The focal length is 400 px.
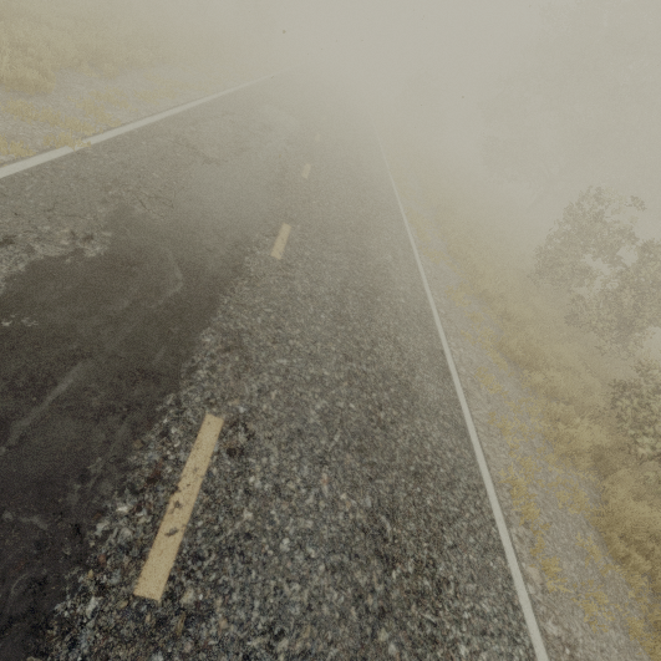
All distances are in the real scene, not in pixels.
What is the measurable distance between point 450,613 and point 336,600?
1178mm

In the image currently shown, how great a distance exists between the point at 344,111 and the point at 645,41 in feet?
60.2

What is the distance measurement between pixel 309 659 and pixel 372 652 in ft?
1.76

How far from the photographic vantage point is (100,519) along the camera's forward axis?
2893 mm

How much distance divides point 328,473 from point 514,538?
8.92ft

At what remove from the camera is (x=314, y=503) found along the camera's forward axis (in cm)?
376

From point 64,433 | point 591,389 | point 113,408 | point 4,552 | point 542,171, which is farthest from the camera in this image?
point 542,171

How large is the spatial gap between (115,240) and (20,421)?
9.08 ft

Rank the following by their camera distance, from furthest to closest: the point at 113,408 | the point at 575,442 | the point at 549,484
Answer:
the point at 575,442 → the point at 549,484 → the point at 113,408

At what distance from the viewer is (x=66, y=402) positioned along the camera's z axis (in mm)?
3364

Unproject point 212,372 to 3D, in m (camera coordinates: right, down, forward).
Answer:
(-1.24, 0.43, 4.28)

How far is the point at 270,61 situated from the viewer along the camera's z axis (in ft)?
90.8

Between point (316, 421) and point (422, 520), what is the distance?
1506mm

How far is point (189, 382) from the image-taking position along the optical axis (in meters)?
4.06

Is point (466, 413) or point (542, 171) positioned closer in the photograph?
point (466, 413)

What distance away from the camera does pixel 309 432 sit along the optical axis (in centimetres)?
434

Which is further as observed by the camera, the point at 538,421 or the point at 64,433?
the point at 538,421

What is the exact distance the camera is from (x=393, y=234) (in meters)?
11.1

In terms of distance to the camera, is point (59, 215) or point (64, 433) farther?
point (59, 215)

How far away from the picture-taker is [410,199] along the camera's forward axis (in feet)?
52.9
